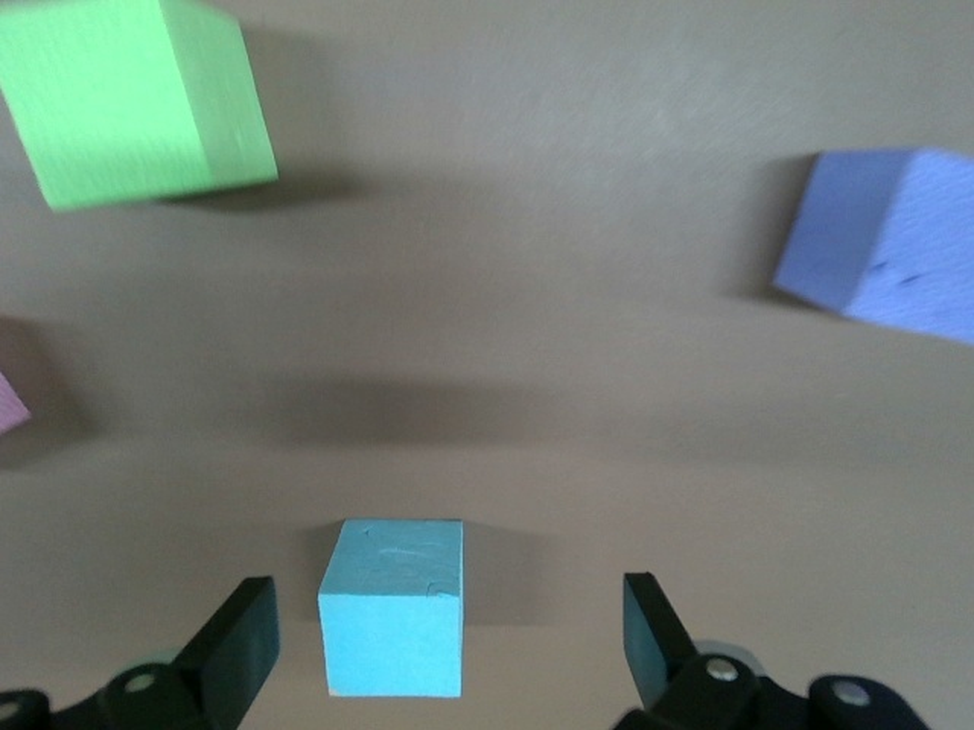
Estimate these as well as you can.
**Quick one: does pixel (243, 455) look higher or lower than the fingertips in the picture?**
higher

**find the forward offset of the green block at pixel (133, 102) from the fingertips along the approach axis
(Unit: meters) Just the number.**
0.040

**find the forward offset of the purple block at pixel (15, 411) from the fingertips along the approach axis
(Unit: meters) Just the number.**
0.122

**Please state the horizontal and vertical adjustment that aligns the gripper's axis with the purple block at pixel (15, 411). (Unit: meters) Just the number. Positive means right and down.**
[-0.216, -0.025]

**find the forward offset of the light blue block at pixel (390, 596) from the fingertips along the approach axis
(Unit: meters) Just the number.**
0.083

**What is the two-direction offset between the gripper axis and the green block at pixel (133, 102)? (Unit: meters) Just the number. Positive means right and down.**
[-0.103, -0.141]

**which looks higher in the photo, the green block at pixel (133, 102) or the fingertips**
the green block at pixel (133, 102)

